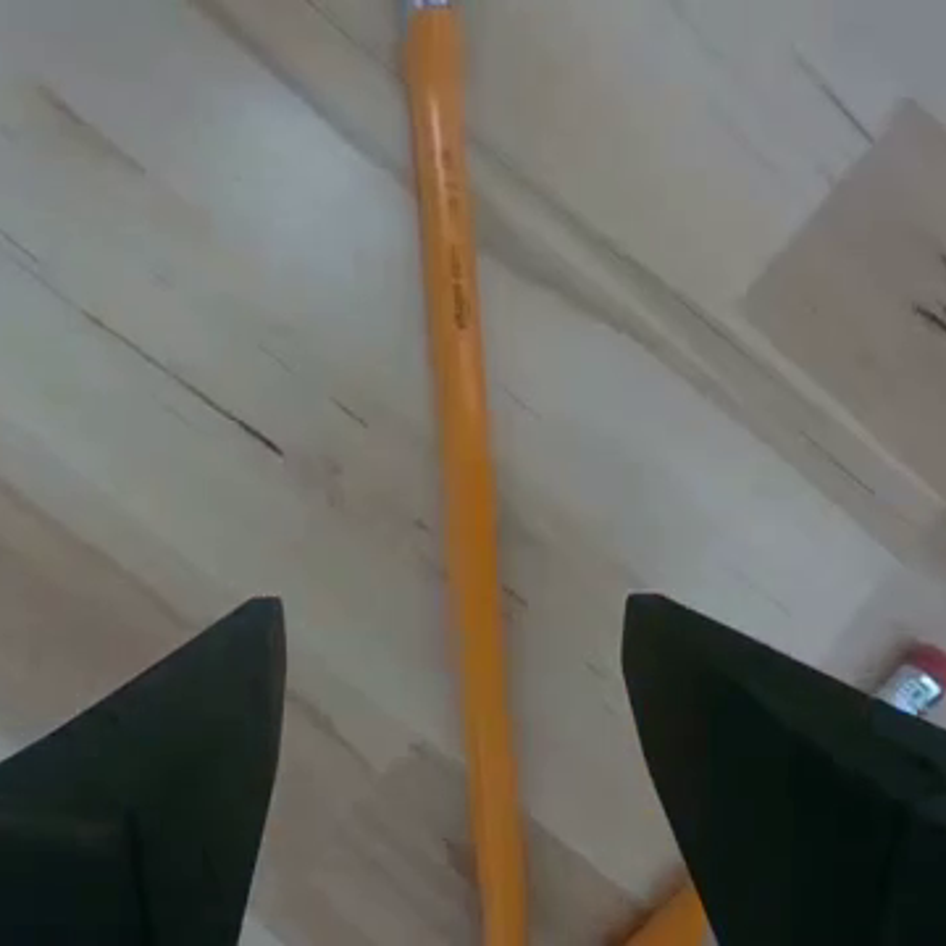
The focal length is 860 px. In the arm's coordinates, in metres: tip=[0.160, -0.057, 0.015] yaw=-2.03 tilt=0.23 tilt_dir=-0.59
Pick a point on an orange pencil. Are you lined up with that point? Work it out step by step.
Orange pencil: at (455, 500)
Where the gripper would land: (433, 556)
Gap right in the picture ~ 0.004 m
Gap up in the picture ~ 0.010 m
Picture right, in the arm's axes = (cos(yaw), sin(yaw)) = (cos(-2.03), sin(-2.03)) = (-0.443, -0.896)
Picture up, in the arm's axes = (-sin(yaw), cos(yaw)) = (0.896, -0.443)
Move = gap right * picture right + gap up * picture up = 0.004 * (-0.443, -0.896) + 0.010 * (0.896, -0.443) = (0.007, -0.008) m
Goal = tip + move = (0.160, -0.057) + (0.007, -0.008) = (0.167, -0.065) m
Length of the move = sqrt(0.007**2 + (-0.008)**2) = 0.011 m
Lined up (within 0.02 m)? 0.011 < 0.02, so yes
